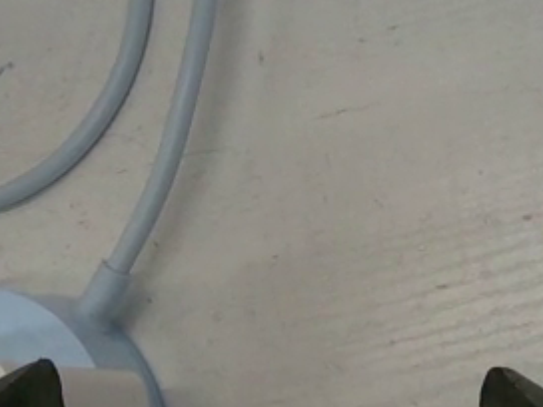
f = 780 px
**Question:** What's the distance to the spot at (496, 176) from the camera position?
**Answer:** 0.213 meters

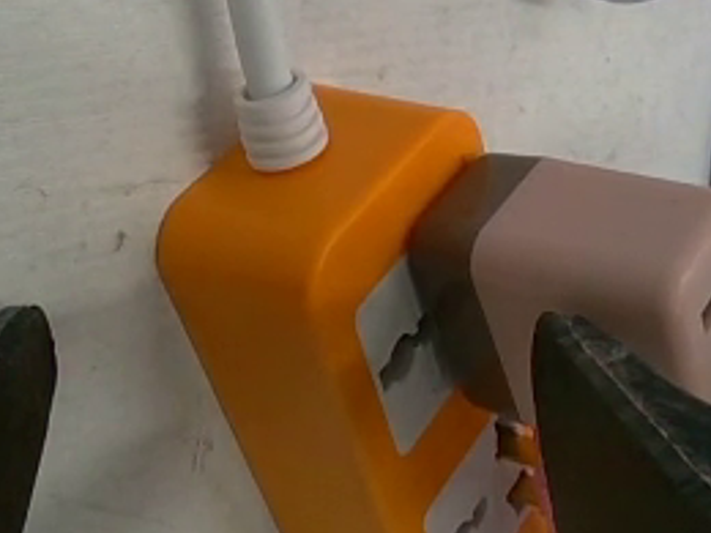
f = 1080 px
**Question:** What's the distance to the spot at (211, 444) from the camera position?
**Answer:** 0.189 meters

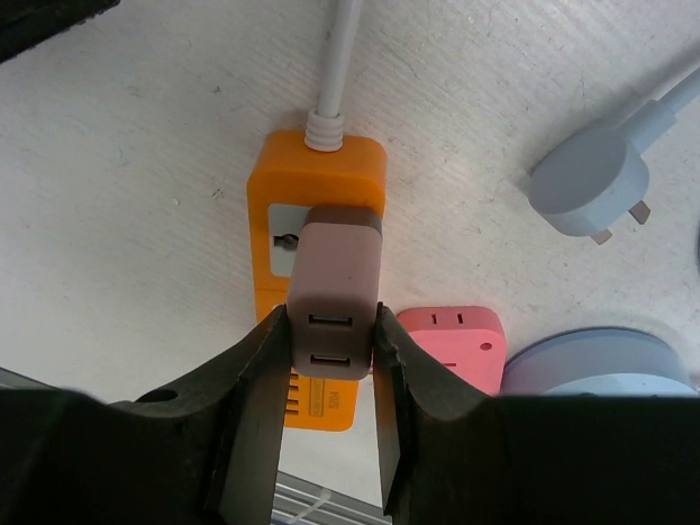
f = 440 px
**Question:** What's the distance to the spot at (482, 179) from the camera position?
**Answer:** 0.177 meters

